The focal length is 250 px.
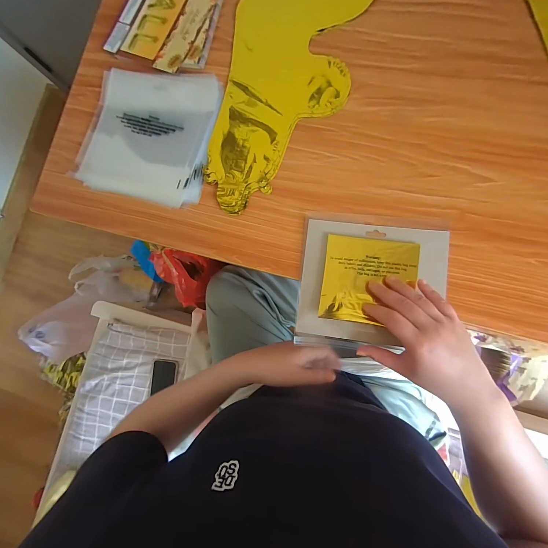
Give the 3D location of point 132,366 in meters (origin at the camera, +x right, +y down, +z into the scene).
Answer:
(-0.412, 0.269, 0.723)

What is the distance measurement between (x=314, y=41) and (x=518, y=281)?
46.2cm

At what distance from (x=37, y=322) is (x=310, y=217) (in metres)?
1.14

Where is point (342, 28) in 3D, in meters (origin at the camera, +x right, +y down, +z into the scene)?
(0.106, -0.381, 0.387)

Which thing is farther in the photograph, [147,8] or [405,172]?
[147,8]

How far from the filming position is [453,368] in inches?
10.59

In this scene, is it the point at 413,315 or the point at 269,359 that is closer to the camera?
the point at 413,315

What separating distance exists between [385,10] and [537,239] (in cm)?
40.6

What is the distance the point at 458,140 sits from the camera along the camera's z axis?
1.149ft

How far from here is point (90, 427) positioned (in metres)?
0.73

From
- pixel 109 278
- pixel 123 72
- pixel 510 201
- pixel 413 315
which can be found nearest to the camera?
pixel 413 315

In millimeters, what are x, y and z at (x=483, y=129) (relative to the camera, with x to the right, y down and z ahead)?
(293, -202, 346)

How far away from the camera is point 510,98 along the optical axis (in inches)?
13.57

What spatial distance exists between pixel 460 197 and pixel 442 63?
20.7 centimetres

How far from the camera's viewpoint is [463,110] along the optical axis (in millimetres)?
353

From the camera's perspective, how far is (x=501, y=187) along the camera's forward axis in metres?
0.33

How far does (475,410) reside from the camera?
10.56 inches

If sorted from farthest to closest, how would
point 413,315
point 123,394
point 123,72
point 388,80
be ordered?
point 123,394, point 123,72, point 388,80, point 413,315

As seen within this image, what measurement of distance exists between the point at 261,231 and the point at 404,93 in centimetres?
29.6

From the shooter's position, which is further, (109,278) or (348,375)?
(109,278)

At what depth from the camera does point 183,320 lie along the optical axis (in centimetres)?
101.1

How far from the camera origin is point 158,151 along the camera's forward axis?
404 mm

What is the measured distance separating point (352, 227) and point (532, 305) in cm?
24.5
